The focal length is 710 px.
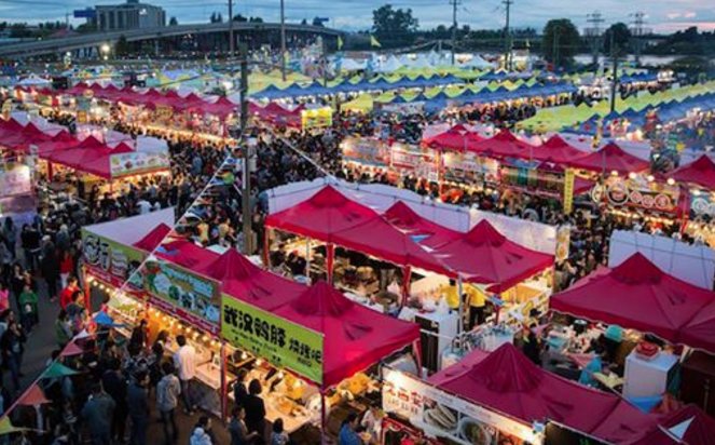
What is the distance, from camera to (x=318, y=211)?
1455 centimetres

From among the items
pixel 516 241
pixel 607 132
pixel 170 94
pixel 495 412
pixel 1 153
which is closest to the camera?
pixel 495 412

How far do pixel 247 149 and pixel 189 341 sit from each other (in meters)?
4.05

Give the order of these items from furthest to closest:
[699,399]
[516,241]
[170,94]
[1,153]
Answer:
[170,94], [1,153], [516,241], [699,399]

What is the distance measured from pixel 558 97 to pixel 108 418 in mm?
43827

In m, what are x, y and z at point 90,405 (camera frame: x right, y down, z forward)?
(-2.98, 2.03, 7.87)

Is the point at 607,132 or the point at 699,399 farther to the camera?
the point at 607,132

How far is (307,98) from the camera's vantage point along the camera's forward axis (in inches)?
1629

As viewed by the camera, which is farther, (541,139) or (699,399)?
(541,139)

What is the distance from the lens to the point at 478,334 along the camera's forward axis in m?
9.89

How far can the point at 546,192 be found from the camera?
1864cm

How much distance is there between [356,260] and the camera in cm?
1450

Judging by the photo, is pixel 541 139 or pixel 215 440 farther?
pixel 541 139

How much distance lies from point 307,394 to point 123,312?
11.5ft

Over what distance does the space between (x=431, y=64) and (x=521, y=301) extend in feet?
163

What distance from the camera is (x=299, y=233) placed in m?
14.2

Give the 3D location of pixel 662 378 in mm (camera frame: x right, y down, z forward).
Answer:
(3869, 1976, 8961)

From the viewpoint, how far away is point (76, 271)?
13.7m

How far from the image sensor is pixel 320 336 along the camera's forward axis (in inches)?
293

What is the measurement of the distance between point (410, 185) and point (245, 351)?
40.8ft

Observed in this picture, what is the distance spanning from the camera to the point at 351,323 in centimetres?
875

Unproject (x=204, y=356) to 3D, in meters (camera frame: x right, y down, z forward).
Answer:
(-2.19, 1.92, 10.10)

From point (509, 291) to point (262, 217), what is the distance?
6318 mm
